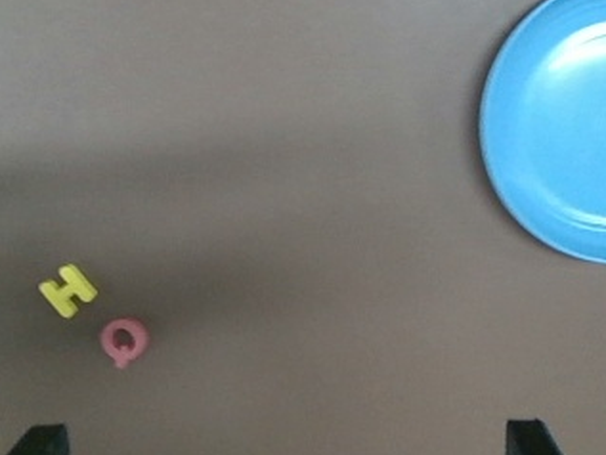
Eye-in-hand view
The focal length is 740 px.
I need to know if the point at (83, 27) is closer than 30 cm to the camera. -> no
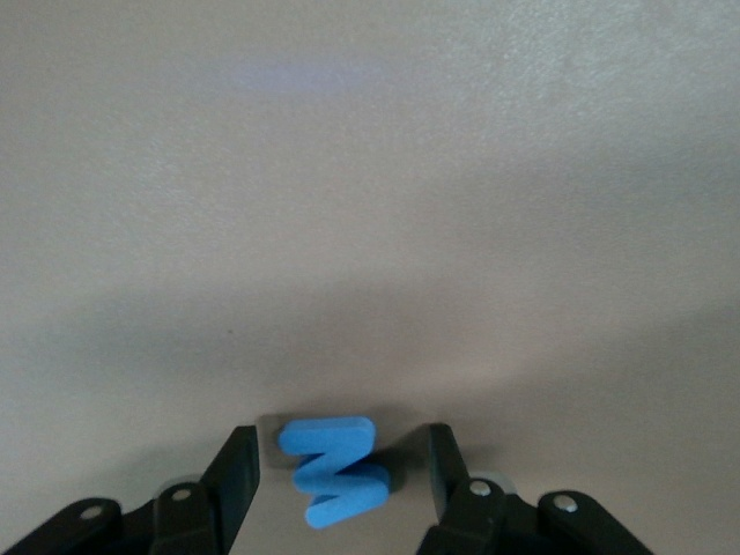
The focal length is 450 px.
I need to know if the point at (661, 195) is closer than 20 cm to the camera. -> yes
